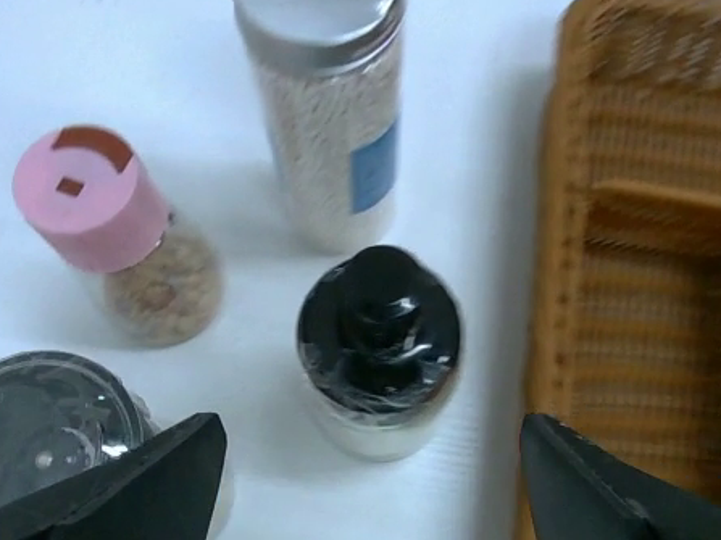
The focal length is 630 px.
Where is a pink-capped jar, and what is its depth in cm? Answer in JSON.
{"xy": [87, 195], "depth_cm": 22.9}
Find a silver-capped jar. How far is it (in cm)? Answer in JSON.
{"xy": [321, 23], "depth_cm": 20.3}
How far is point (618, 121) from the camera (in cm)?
36.1
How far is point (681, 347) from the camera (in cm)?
32.1
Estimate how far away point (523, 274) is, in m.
0.342
